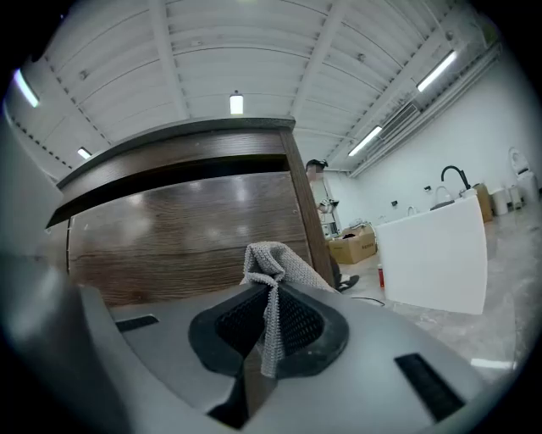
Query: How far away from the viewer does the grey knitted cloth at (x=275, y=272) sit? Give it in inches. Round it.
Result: That's 4 in.
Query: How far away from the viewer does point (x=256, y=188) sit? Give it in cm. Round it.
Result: 12 cm from the camera.
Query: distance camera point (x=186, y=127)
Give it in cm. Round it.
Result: Its depth is about 12 cm.
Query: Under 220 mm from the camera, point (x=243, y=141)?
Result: Yes.
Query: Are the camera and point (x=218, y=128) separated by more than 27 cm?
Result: No.
